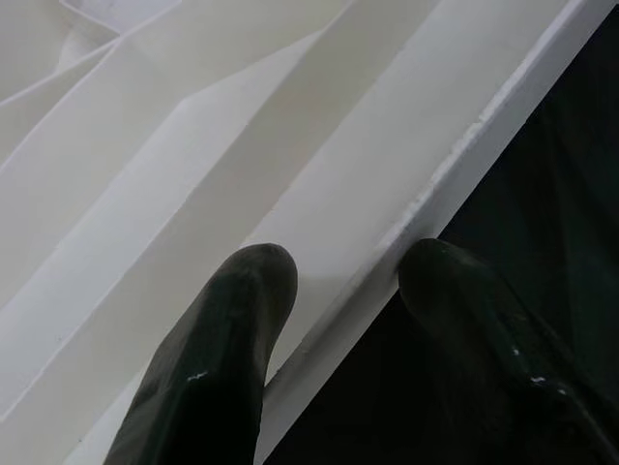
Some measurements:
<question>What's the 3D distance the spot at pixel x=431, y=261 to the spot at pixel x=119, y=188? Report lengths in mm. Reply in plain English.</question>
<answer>The estimated distance from the spot at pixel x=119, y=188 to the spot at pixel x=431, y=261 is 193 mm.</answer>
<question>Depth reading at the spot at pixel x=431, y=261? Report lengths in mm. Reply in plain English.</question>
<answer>The spot at pixel x=431, y=261 appears at a camera distance of 83 mm.</answer>
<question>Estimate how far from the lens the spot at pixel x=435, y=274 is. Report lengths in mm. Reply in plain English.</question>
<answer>The spot at pixel x=435, y=274 lies at roughly 80 mm from the camera.</answer>
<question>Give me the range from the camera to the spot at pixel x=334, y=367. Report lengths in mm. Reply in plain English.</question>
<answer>From the lens, the spot at pixel x=334, y=367 is about 93 mm away.</answer>
